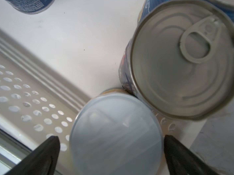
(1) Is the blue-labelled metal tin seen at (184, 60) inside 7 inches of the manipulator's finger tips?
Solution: yep
